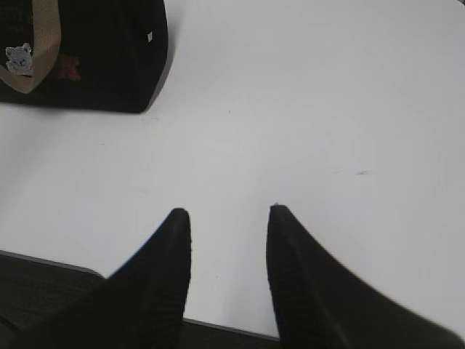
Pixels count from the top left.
[request] How far is the fingertip position from the bag at (x=102, y=59) in millimeters? Tell me briefly.
[reply] About 322 mm.
